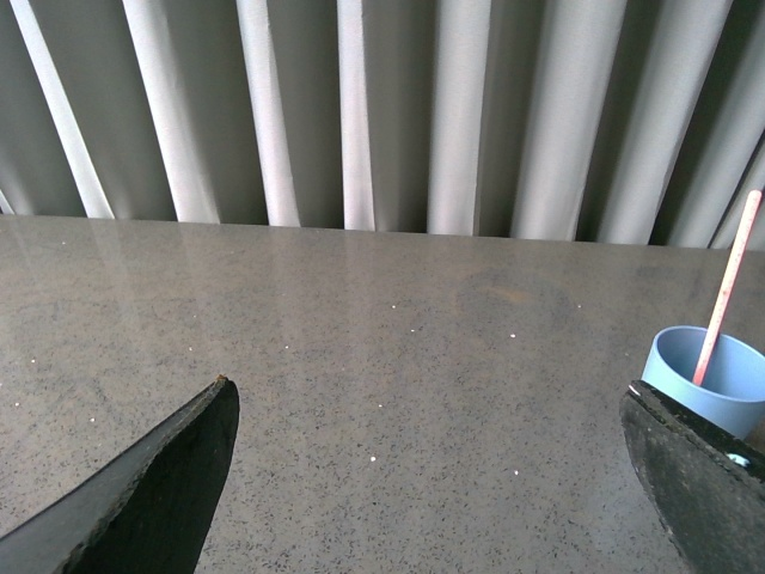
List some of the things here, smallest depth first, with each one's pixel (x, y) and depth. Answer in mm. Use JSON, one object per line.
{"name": "pink straw", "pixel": [748, 215], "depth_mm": 322}
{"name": "light blue cup", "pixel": [730, 396], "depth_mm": 353}
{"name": "white curtain", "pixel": [611, 121], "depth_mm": 639}

